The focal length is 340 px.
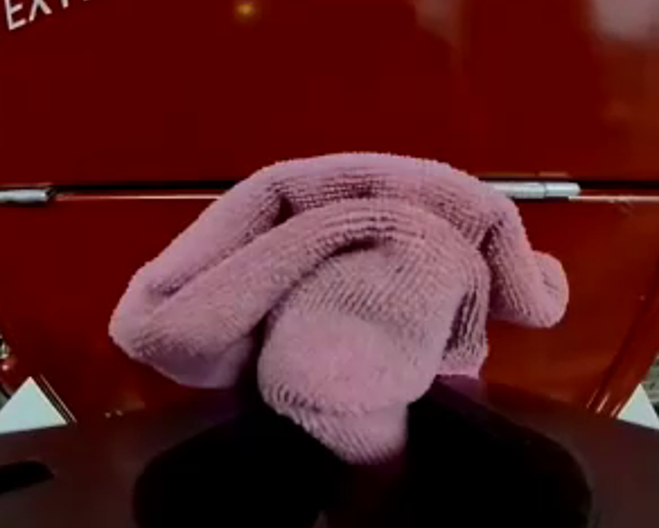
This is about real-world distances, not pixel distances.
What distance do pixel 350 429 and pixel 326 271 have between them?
0.130 feet

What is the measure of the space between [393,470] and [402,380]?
0.03 meters

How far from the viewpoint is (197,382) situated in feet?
0.32

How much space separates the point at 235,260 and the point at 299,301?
0.064ft

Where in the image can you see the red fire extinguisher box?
(335, 34)

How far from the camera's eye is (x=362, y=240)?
8.6 cm

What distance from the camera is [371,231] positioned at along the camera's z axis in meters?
0.09

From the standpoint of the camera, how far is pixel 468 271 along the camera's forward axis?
88mm

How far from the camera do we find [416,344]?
3.29 inches

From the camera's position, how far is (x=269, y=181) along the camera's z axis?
0.310ft

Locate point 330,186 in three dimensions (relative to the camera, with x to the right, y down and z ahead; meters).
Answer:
(0.000, -0.021, 0.090)

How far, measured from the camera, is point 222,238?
9.6 centimetres

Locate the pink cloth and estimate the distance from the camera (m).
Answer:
[335, 285], 0.086 m

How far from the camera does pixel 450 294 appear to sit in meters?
0.08

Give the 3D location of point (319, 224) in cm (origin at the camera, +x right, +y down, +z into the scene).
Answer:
(-0.3, -1.0, 8.6)
